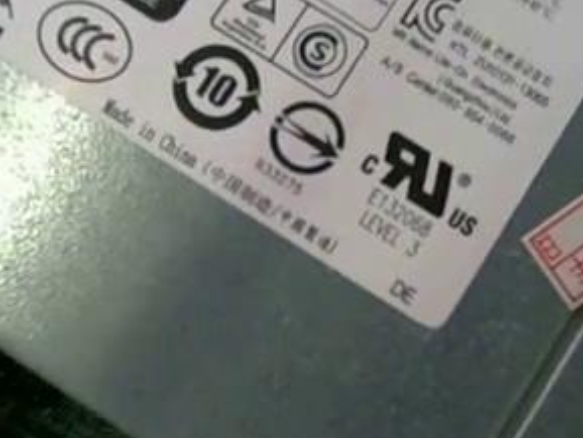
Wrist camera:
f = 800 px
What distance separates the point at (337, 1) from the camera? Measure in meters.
0.066
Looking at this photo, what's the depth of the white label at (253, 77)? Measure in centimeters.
6.5
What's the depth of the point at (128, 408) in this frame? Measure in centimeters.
6.1
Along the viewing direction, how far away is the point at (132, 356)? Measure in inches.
2.4
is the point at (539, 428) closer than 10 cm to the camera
yes
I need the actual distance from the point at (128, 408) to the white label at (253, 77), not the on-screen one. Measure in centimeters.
2.8
